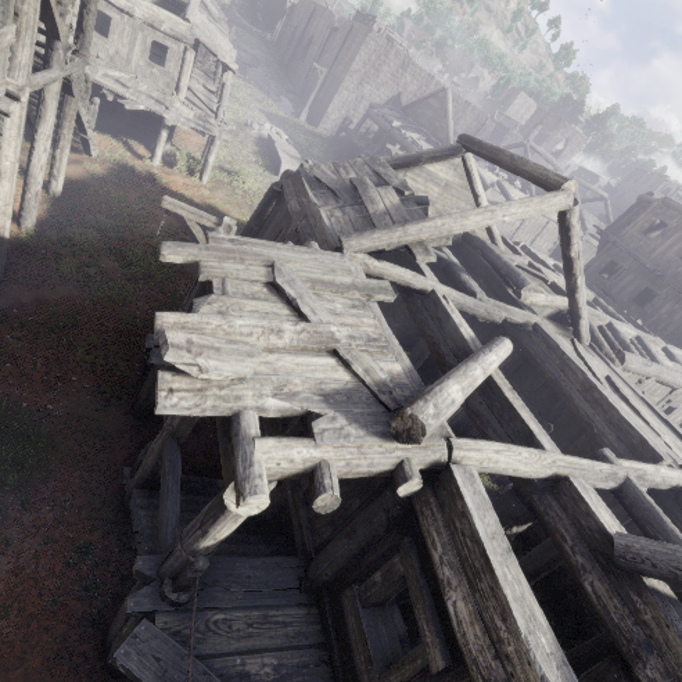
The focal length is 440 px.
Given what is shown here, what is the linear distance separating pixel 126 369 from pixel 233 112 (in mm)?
27496

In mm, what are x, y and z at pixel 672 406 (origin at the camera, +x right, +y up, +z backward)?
(11816, -2308, -16509)

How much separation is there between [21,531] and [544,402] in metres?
13.8

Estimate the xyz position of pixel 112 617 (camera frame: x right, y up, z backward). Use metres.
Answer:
(-3.78, -4.55, -7.31)

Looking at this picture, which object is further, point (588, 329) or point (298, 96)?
point (298, 96)

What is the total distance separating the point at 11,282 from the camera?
436 inches

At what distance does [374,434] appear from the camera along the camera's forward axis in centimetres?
526

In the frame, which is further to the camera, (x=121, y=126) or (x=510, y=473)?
(x=121, y=126)

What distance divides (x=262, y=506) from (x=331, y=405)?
150cm

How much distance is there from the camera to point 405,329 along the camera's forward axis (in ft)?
59.9

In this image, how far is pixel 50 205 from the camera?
13890mm

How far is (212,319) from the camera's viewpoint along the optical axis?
571 centimetres

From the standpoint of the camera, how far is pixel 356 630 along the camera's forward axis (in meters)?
5.83

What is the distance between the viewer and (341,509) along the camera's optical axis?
6.74 metres

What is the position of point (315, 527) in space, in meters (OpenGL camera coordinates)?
(-0.43, -2.93, -7.11)

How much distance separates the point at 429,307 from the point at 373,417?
495 centimetres

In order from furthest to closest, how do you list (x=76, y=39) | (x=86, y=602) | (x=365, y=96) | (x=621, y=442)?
1. (x=365, y=96)
2. (x=76, y=39)
3. (x=621, y=442)
4. (x=86, y=602)

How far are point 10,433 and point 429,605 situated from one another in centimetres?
782

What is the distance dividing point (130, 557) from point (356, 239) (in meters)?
7.32

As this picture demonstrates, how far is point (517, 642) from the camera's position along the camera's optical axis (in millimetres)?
4240

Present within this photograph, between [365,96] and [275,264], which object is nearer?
[275,264]

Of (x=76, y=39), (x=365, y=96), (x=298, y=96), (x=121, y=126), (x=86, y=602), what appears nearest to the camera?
(x=86, y=602)

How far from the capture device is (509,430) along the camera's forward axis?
24.9ft
